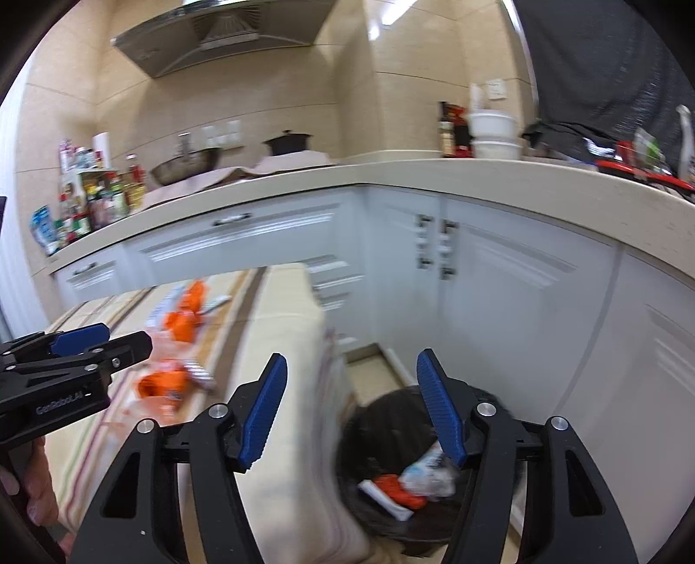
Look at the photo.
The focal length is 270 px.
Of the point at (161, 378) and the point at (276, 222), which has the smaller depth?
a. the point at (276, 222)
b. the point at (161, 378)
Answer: b
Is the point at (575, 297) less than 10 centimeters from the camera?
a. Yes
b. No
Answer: b
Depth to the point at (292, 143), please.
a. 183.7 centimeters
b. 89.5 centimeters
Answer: b
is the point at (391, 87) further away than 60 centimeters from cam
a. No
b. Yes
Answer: b
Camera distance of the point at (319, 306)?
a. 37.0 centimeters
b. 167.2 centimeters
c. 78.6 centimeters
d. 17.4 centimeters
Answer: a
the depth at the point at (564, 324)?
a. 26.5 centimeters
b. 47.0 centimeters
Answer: a
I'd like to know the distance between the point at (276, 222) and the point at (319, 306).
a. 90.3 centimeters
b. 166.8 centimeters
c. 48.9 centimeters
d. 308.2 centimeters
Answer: c
